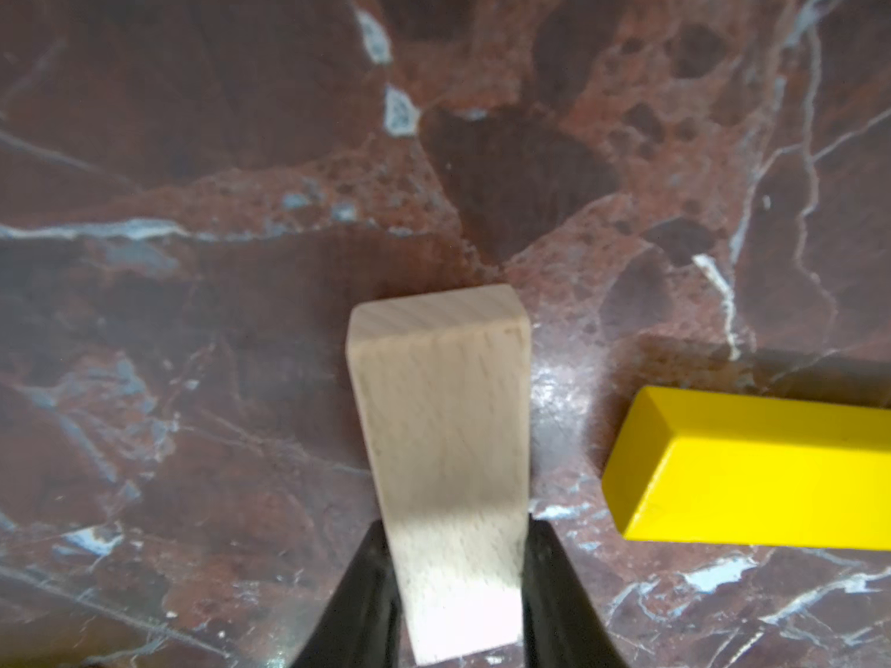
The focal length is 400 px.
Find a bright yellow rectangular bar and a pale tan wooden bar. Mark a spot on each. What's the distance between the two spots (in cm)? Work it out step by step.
Bright yellow rectangular bar: at (806, 476), depth ≈ 8.1 cm
Pale tan wooden bar: at (441, 406), depth ≈ 6.6 cm
Difference across the image ≈ 7.6 cm
Depth difference = 8.1 − 6.6 = 1.5 cm
Straight-line distance = √(difference across the image² + depth difference²) = √(7.6² + 1.5²) = 7.7 cm
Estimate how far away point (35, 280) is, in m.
0.068
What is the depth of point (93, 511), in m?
0.093
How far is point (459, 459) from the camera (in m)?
0.071
